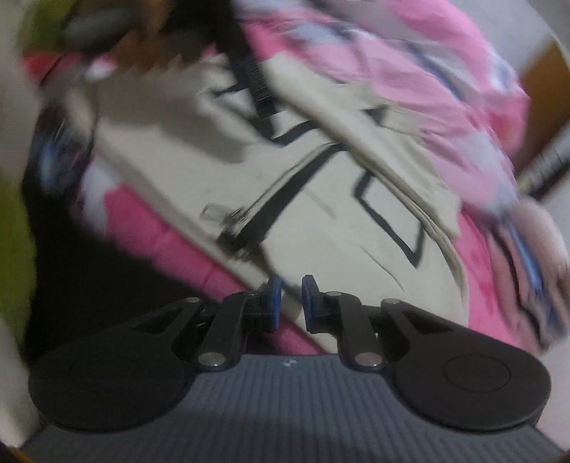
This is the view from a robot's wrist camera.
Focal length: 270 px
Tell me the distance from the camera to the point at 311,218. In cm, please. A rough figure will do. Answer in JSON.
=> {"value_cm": 25}
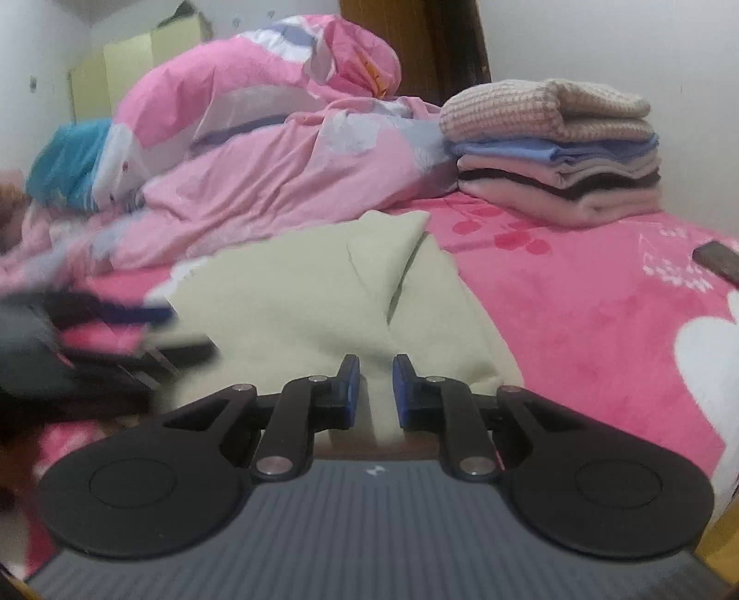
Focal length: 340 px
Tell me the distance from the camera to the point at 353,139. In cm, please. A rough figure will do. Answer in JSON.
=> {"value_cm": 57}
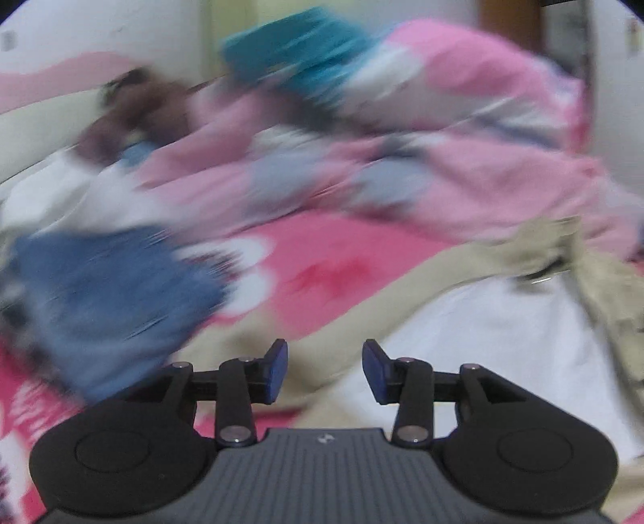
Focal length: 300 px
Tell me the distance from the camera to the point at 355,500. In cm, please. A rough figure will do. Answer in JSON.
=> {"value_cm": 4}
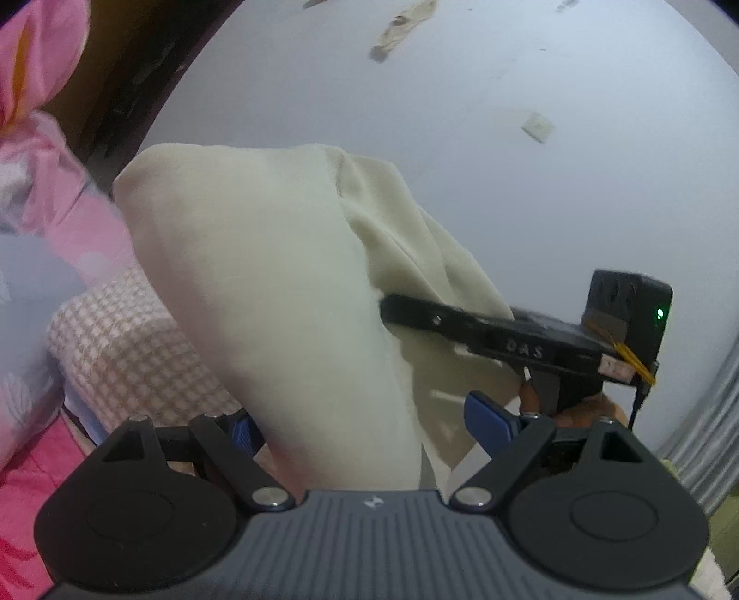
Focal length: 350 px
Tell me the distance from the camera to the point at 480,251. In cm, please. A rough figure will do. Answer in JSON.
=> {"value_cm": 103}
